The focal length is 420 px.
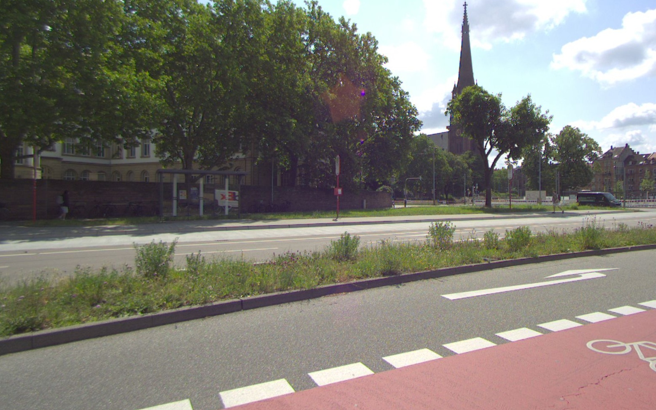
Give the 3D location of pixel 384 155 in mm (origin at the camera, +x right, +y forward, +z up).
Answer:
(6288, 45646, 5328)

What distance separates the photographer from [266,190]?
37407 millimetres

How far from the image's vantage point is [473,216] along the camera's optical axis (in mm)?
25598

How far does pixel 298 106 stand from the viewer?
3335 centimetres

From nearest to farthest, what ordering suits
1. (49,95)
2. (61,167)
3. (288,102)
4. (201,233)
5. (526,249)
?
(526,249) → (201,233) → (49,95) → (288,102) → (61,167)

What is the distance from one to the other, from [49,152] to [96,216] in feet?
125

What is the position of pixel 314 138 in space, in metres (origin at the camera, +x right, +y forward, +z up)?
(-1.28, 43.69, 6.67)

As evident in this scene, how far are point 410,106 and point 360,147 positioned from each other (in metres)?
7.73

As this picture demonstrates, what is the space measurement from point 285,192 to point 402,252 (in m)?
31.6

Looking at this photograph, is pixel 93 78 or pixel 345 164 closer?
pixel 93 78

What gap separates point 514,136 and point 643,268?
29817mm

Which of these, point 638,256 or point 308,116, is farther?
point 308,116

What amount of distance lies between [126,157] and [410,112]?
4197cm

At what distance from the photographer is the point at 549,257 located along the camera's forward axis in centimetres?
881

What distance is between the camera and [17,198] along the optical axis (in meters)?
24.2

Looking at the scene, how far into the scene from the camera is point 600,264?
8.05 m

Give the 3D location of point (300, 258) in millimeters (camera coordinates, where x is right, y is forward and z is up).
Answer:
(-477, 7497, -914)

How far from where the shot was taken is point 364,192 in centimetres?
5303

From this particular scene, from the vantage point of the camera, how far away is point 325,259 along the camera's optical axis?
7827 millimetres

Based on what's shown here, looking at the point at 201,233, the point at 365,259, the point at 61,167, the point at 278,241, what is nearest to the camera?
the point at 365,259

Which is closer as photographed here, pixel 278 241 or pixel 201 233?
pixel 278 241

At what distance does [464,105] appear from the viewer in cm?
3703

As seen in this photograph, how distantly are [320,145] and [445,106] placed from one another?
486 inches
